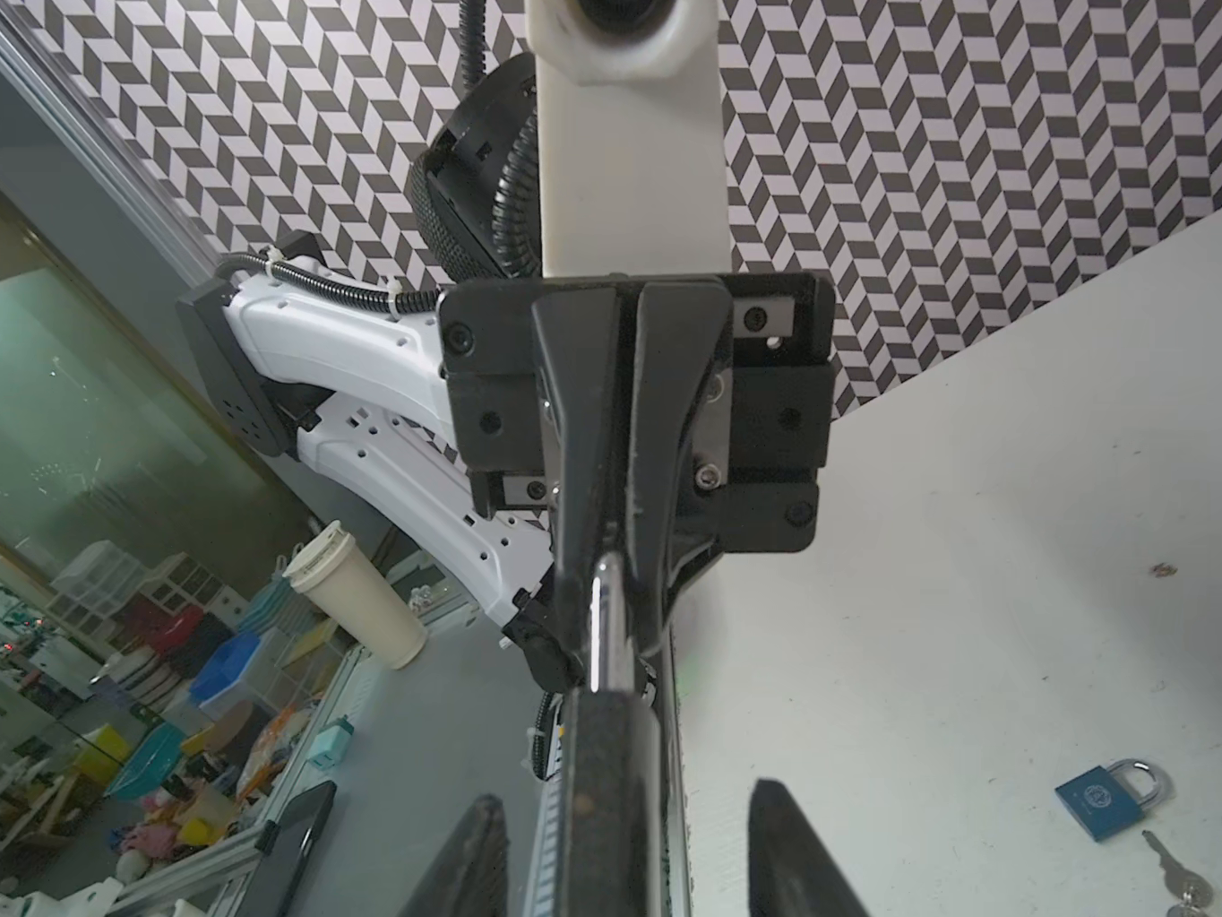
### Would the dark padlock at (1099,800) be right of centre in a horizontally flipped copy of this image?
no

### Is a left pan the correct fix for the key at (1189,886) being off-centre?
no

